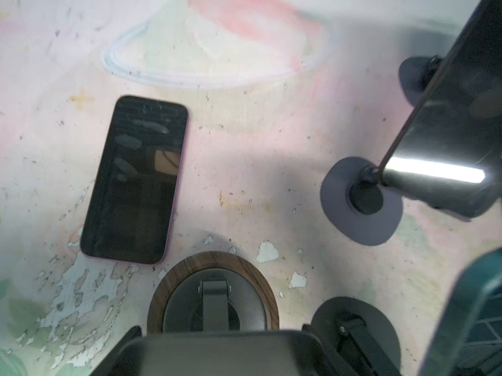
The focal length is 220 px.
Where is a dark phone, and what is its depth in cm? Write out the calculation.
Pixel: (130, 208)
Endpoints: (119, 260), (151, 99)
Size in the image = sqrt((151 - 119)^2 + (260 - 99)^2) = 164 px
Physical size: about 14.6 cm
Depth = focal length * physical size / size in the image = 220 * 14.6 / 164 = 19.6 cm
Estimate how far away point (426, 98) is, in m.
0.132
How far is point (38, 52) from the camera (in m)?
0.229
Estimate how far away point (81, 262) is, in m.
0.185
